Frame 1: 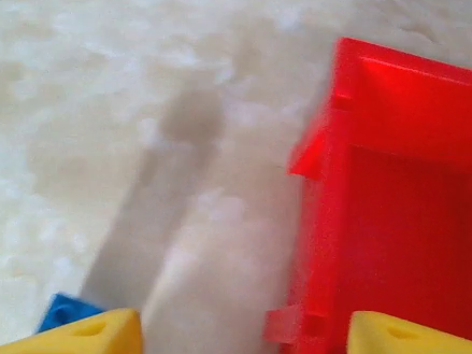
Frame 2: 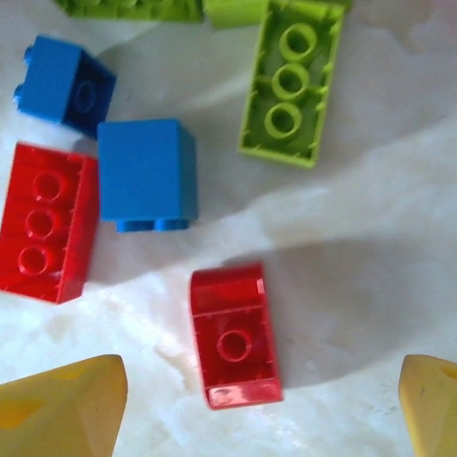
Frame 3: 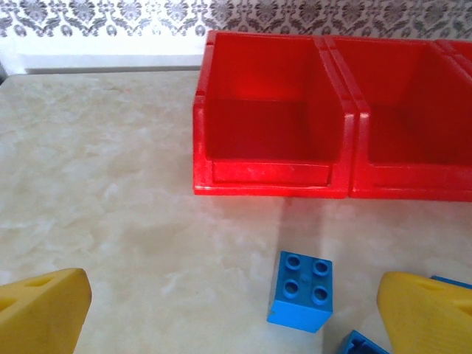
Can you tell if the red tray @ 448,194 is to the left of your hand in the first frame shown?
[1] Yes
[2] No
2

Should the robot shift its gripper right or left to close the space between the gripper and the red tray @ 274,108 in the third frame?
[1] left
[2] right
2

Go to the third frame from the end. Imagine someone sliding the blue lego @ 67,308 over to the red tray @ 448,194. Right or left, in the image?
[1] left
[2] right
2

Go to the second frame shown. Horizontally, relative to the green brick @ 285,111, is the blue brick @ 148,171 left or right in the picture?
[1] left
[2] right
1

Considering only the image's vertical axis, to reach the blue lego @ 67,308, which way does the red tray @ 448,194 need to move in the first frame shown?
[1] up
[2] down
2

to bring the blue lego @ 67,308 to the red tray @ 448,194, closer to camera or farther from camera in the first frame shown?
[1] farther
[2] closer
1

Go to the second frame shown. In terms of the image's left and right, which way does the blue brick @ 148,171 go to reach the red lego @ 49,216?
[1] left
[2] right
1

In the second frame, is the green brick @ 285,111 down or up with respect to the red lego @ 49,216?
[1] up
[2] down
1

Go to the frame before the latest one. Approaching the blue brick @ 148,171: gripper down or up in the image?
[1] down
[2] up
2

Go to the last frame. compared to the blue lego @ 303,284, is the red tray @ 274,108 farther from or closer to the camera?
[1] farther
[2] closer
1

